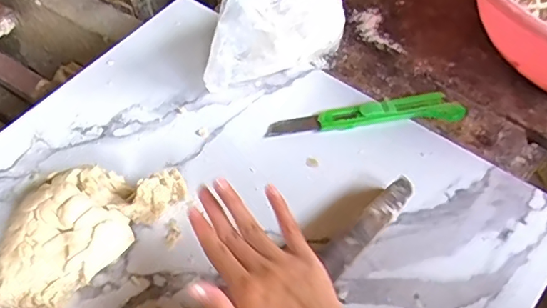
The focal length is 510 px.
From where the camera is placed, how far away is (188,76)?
57.0 cm

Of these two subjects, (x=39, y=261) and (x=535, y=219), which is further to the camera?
(x=535, y=219)

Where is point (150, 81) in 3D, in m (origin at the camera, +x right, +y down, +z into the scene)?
(-0.138, -0.081, 0.563)

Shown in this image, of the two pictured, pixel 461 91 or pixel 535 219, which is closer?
pixel 535 219

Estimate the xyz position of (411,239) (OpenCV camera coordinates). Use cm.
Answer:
(12.0, 7.5, 45.7)

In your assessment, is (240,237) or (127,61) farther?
(127,61)

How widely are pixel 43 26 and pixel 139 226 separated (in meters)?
0.751

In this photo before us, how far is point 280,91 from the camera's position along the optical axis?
21.77 inches

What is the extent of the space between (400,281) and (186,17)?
1.269ft

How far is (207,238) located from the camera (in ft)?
1.288

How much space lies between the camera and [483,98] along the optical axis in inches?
21.90

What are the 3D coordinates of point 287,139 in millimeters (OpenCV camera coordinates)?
(13, -14, 507)

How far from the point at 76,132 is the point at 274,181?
0.213 m

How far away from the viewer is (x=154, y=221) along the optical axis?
45.9 centimetres

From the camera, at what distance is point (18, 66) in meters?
1.004

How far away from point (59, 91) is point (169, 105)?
0.129 m

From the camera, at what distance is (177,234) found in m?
0.452

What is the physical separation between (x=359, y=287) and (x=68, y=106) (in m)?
0.349

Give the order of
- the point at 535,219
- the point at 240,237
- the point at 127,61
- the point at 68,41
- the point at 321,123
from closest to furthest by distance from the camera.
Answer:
the point at 240,237, the point at 535,219, the point at 321,123, the point at 127,61, the point at 68,41

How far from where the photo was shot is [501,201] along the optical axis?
47.4cm

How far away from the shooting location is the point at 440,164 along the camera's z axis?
1.645 ft

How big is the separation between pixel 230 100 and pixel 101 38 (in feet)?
1.596

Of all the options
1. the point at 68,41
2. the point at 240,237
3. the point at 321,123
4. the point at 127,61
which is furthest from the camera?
the point at 68,41
